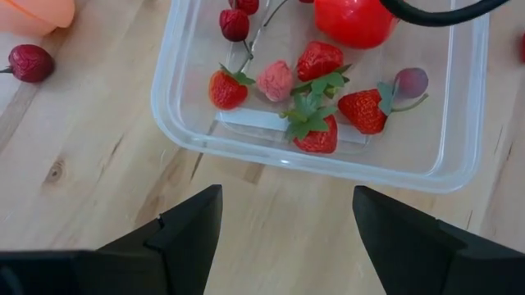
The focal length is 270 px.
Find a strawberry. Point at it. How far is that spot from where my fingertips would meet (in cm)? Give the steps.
Where the fingertips would meet: at (289, 196), depth ≈ 11.0 cm
Strawberry: at (320, 61), depth ≈ 18.0 cm
Ahead = object depth − fingertip depth = 18.0 − 11.0 = 7.0 cm
Right of the fingertips ≈ 2.8 cm
Down from the fingertips ≈ -7.9 cm
Distance = √(ahead² + right² + down²) = √(7.0² + 2.8² + (-7.9)²) = 10.9 cm
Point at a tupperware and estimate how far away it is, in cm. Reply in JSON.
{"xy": [420, 156], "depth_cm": 20.8}
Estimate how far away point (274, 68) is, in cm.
17.8
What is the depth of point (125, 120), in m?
0.185
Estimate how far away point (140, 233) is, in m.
0.065
